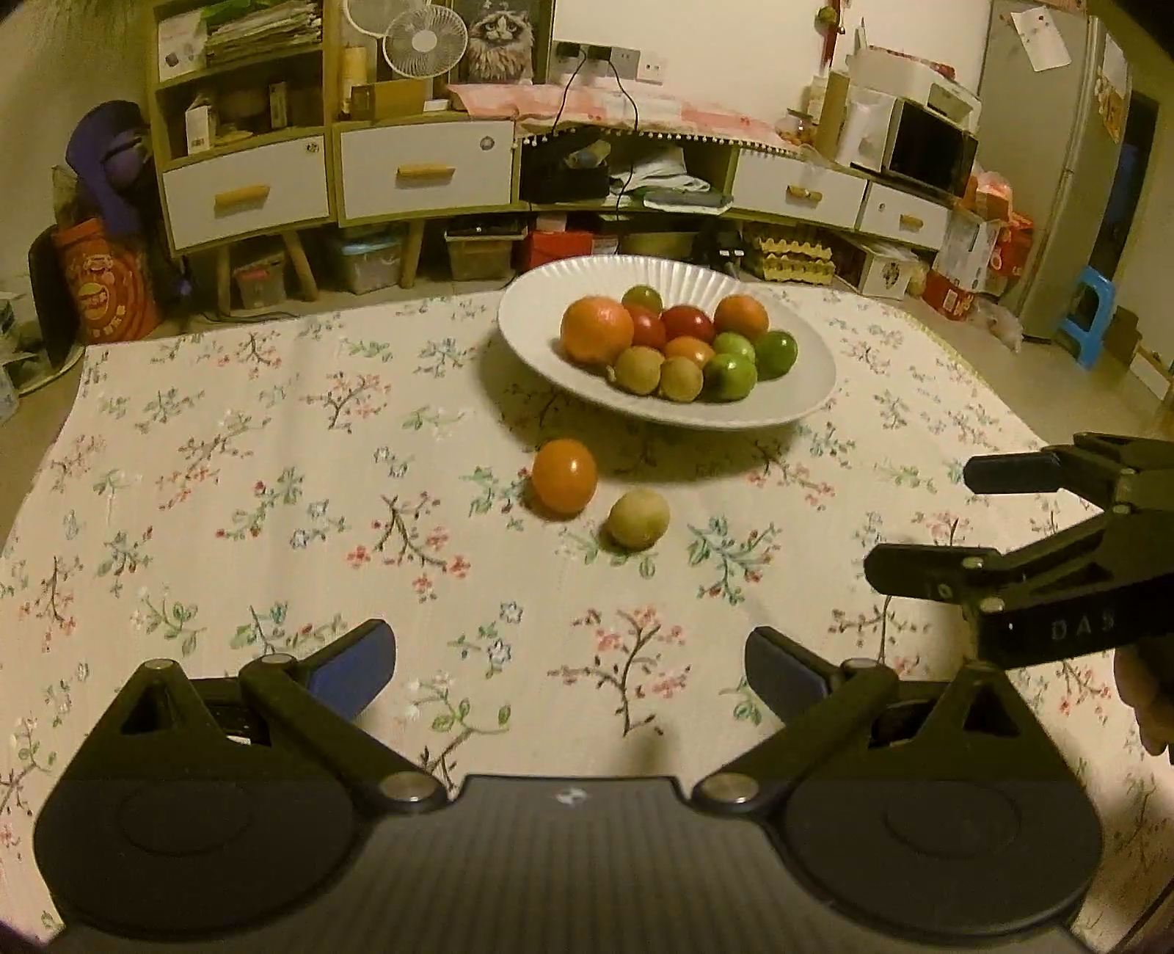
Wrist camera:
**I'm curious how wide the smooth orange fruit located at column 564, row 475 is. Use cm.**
~3.1 centimeters.

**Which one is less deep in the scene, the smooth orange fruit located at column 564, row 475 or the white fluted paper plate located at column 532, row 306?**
The smooth orange fruit.

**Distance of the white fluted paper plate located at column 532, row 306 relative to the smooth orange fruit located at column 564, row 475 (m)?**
~0.141 meters.

